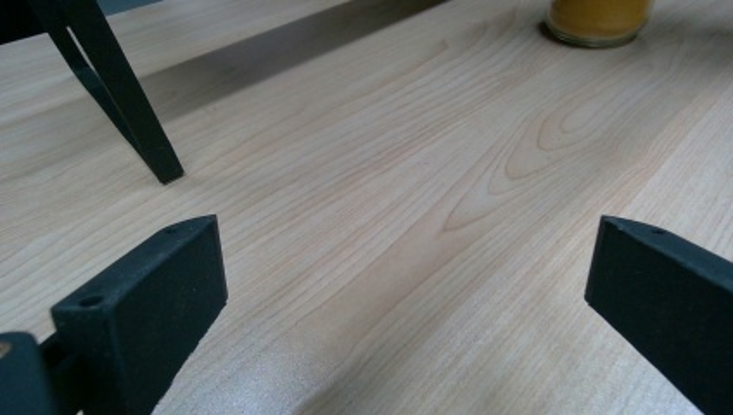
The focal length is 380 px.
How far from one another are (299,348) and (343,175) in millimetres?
109

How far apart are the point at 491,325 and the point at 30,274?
0.223 m

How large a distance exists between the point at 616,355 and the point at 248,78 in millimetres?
329

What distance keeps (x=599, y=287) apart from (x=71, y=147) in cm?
33.1

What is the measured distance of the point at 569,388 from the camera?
0.439ft

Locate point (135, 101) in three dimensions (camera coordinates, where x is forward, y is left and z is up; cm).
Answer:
(19.4, 12.0, 5.6)

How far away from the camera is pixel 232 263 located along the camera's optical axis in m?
0.184

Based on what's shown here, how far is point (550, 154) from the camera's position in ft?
0.756

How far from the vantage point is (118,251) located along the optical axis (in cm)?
19.5

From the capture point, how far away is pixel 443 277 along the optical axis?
171mm

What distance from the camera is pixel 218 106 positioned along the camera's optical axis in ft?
0.993

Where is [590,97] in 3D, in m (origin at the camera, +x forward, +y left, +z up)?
(0.276, -0.166, 0.082)

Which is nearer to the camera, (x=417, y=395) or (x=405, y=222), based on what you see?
(x=417, y=395)

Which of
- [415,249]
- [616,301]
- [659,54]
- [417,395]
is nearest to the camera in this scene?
[616,301]

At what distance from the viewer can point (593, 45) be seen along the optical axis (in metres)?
0.339

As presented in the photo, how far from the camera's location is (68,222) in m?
0.213

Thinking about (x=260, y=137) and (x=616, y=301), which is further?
(x=260, y=137)

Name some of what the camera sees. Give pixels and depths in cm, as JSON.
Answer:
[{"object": "yellow jar", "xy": [599, 19], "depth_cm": 32.8}]
